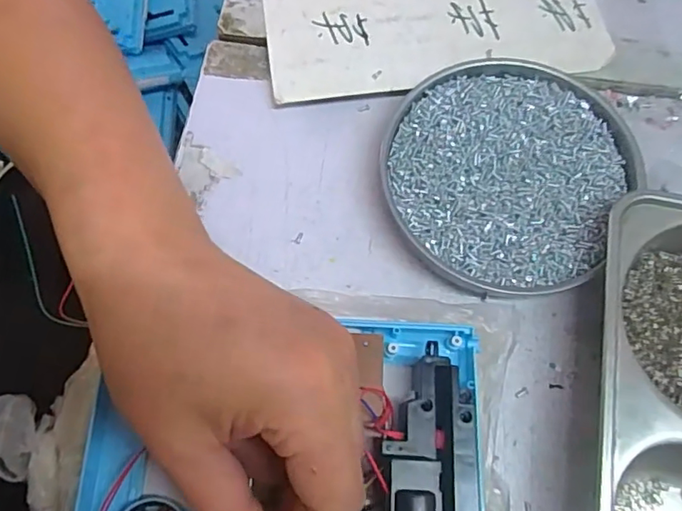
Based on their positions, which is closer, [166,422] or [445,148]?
[166,422]

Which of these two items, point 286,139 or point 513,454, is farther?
point 286,139

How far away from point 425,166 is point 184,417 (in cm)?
19.5

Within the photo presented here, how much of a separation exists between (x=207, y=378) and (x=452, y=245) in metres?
0.17

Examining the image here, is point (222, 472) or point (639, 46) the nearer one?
point (222, 472)

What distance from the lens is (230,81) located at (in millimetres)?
342

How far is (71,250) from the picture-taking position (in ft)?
0.61

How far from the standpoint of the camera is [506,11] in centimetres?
35.6

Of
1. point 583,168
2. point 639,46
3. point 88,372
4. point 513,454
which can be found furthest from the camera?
point 639,46

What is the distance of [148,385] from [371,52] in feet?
0.81

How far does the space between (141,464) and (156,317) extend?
0.316ft

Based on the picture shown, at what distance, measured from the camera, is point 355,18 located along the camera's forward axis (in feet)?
1.14

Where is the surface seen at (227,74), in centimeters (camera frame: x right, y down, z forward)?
(-7.1, -11.3, 34.4)

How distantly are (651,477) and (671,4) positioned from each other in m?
0.29

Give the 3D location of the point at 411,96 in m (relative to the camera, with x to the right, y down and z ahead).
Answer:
(0.040, -0.090, 0.314)

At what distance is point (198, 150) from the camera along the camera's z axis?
12.72 inches

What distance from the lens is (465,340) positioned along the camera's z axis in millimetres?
250

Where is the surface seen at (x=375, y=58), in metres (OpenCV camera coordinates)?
(0.021, -0.119, 0.336)

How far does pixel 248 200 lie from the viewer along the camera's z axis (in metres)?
0.31

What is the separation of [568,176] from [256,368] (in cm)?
21.6

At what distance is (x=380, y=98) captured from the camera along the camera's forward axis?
336 mm

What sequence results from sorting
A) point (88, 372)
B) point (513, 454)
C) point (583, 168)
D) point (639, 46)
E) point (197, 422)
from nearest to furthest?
point (197, 422)
point (88, 372)
point (513, 454)
point (583, 168)
point (639, 46)

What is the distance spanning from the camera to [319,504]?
0.17 metres
